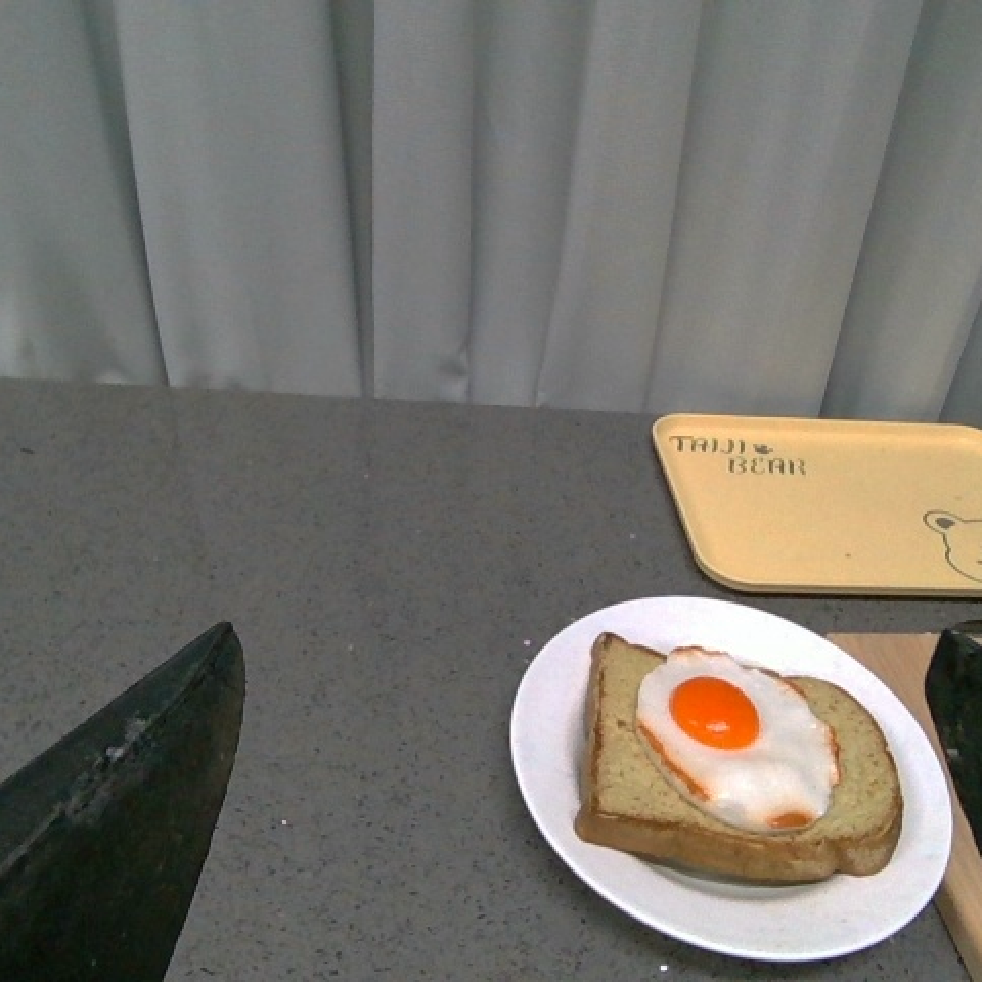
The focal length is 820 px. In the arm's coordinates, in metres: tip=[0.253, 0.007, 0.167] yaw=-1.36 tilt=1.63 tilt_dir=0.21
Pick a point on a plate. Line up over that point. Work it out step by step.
Plate: at (557, 757)
Going straight down, the gripper lands: below the picture
Offset right in the picture ≈ 0.023 m
Offset up in the picture ≈ 0.206 m
Picture right, in the arm's axes = (cos(yaw), sin(yaw)) = (cos(-1.36), sin(-1.36)) = (0.209, -0.978)
Picture up, in the arm's axes = (-sin(yaw), cos(yaw)) = (0.978, 0.209)
Move = offset right · picture right + offset up · picture up = 0.023 · (0.209, -0.978) + 0.206 · (0.978, 0.209) = (0.206, 0.021) m
New position = tip + move = (0.253, 0.007) + (0.206, 0.021) = (0.459, 0.028) m
Distance to move = √(0.206² + 0.021²) = 0.207 m
Lined up already (within 0.02 m)? 0.207 ≥ 0.02, so no
